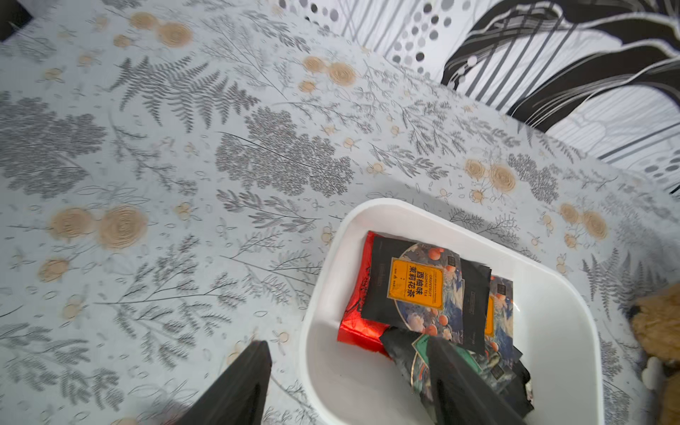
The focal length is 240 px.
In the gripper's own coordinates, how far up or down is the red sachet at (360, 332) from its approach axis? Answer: 102 millimeters down
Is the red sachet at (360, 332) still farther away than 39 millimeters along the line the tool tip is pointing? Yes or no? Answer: Yes
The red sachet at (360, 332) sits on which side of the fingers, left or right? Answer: Right
